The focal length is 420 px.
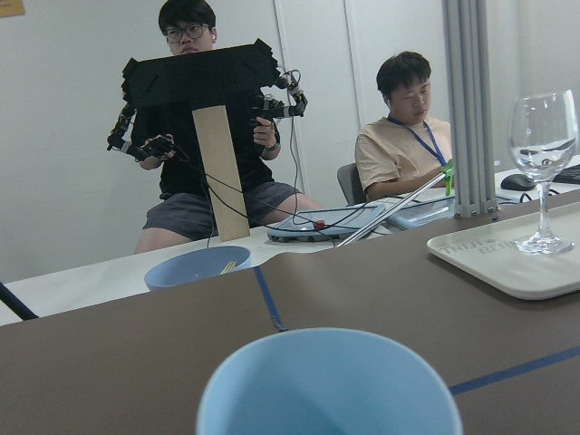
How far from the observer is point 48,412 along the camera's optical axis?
0.395 metres

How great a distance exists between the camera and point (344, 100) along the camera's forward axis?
2609 millimetres

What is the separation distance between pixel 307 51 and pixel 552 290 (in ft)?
7.686

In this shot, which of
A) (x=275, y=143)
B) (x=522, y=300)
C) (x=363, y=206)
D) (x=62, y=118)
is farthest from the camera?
(x=62, y=118)

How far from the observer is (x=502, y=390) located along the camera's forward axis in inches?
12.60

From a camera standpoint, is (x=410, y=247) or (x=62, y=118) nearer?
(x=410, y=247)

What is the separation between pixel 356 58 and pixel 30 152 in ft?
6.322

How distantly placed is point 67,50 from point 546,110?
239.4cm

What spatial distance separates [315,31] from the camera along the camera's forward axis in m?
2.488

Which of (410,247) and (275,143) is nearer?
(410,247)

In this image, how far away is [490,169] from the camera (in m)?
0.717

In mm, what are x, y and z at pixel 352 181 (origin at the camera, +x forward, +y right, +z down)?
(1695, 251, -154)

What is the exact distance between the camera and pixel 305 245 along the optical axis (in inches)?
42.74

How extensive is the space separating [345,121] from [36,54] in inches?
68.79

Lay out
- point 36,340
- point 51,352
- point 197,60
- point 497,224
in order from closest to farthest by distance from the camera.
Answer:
point 51,352
point 36,340
point 497,224
point 197,60

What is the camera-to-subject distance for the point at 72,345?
52.4 centimetres

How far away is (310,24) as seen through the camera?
2.475 meters

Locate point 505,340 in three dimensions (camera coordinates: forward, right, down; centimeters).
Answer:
(38.0, 19.4, 10.9)

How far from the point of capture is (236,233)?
4.155 ft

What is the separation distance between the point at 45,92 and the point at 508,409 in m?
2.548

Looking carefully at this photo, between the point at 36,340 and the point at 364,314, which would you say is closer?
the point at 364,314

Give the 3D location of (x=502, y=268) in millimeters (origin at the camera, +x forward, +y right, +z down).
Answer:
(520, 261, 60)

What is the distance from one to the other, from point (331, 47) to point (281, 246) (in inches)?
71.14
